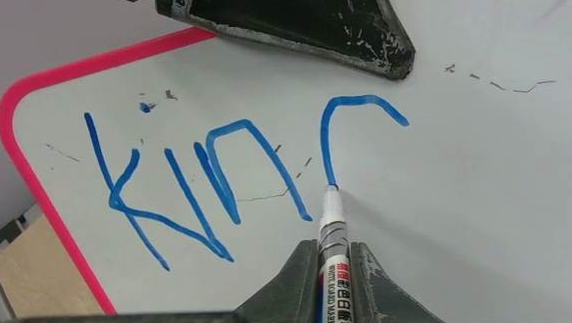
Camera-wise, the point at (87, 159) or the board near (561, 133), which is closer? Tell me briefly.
The board near (561, 133) sits closer.
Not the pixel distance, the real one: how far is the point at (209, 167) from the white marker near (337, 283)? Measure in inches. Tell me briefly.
Best guess: 3.8 inches.
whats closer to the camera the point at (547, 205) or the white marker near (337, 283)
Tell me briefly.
Closer: the white marker near (337, 283)
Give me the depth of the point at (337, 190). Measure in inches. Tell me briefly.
I'd say 7.0 inches.
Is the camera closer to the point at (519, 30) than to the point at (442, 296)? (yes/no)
yes
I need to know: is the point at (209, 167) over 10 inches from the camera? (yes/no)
no
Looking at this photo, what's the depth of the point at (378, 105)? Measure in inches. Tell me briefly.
Its depth is about 6.5 inches.
